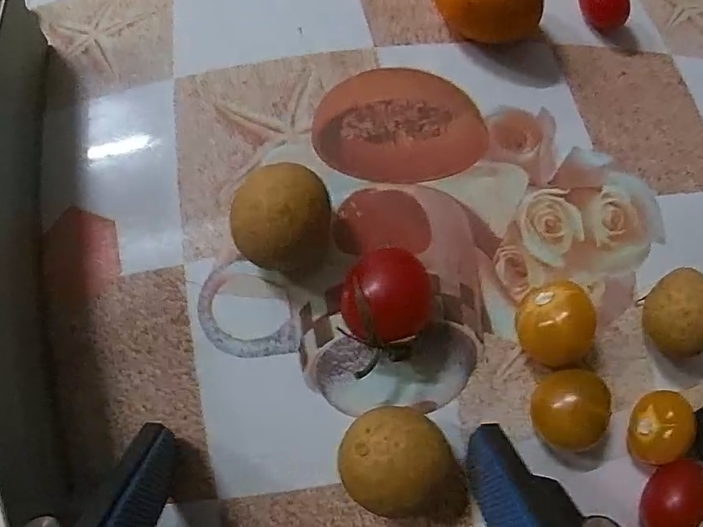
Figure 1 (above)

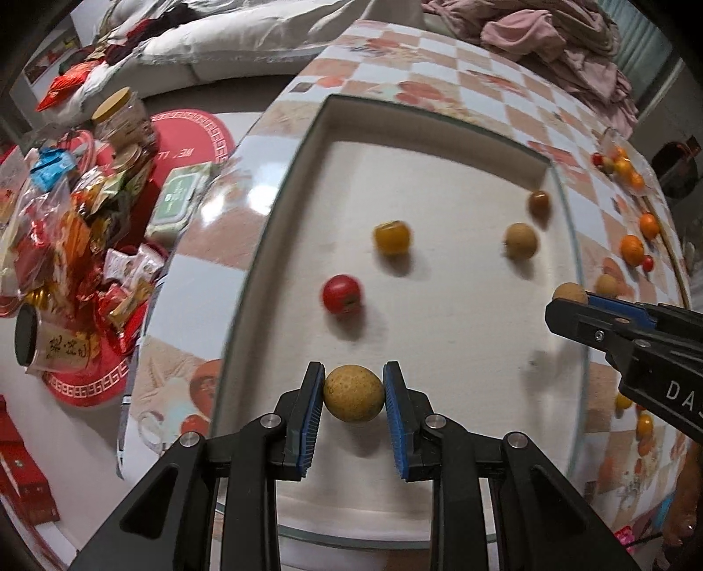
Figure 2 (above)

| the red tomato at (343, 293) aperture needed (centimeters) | 2.1 |
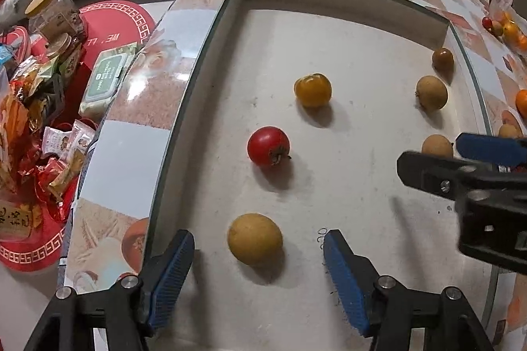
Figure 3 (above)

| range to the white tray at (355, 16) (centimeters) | 18.2 |
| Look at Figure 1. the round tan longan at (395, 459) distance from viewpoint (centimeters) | 10.1 |
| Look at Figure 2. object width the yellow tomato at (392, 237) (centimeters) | 2.1 |
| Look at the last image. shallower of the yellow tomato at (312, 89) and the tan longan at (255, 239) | tan longan |
